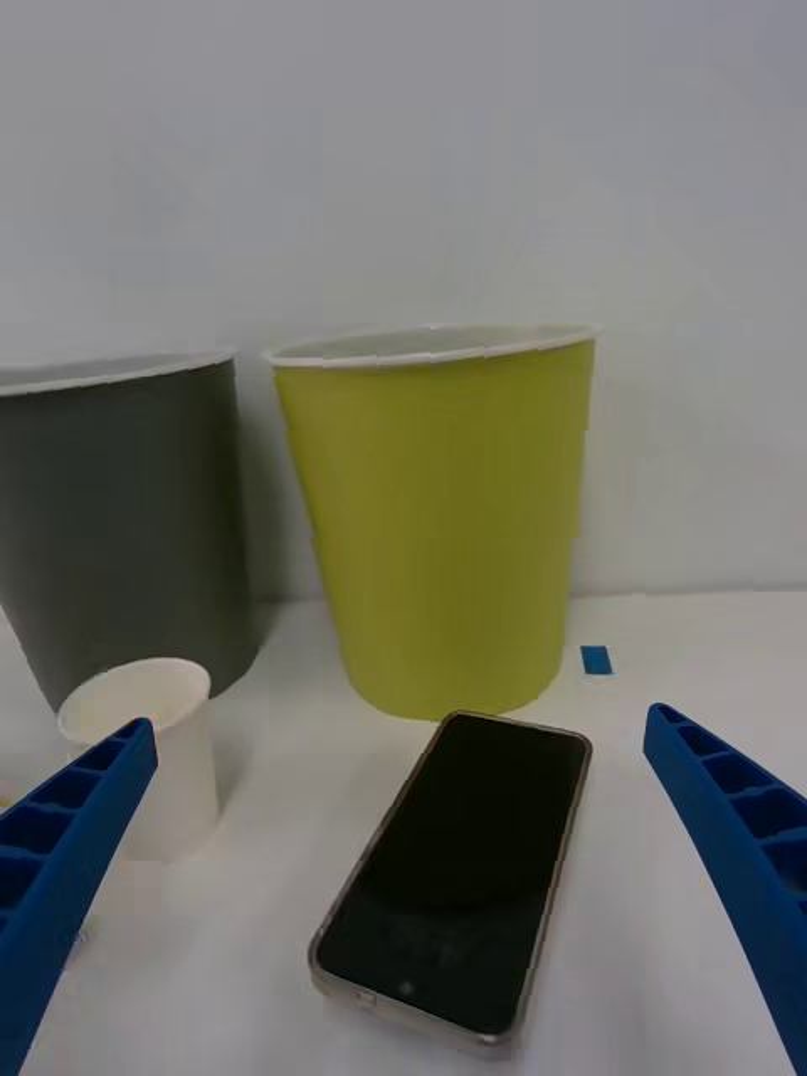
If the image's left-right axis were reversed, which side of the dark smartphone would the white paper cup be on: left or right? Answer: right
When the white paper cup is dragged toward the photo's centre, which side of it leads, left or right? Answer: right
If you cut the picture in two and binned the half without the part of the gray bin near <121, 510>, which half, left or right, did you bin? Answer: right
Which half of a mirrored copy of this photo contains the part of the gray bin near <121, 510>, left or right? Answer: right
